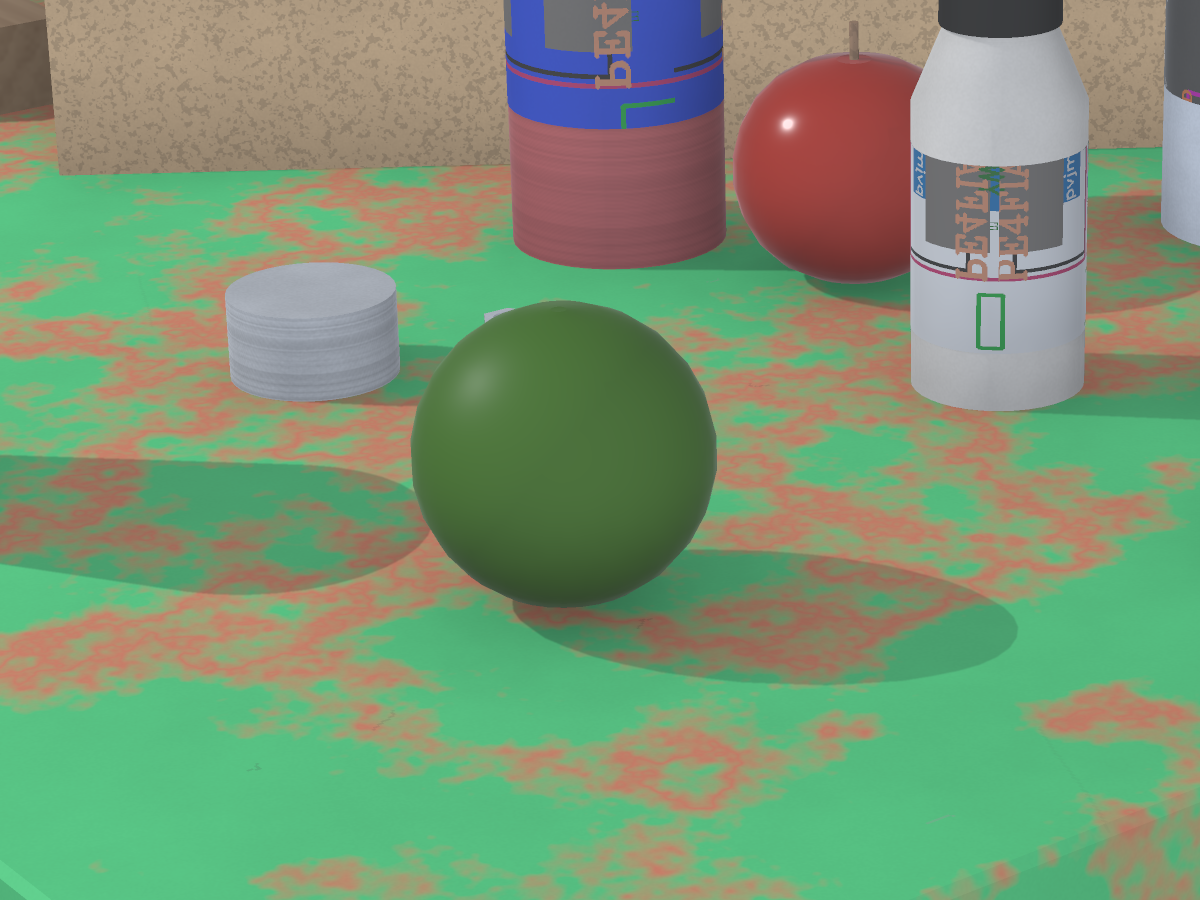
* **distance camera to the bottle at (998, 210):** 92.7 cm
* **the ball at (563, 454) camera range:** 80.4 cm
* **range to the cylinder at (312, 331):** 96.0 cm
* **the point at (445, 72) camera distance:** 113.9 cm
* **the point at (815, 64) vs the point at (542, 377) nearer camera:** The point at (542, 377)
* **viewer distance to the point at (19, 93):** 121.5 cm
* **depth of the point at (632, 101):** 103.8 cm
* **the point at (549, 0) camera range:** 103.3 cm
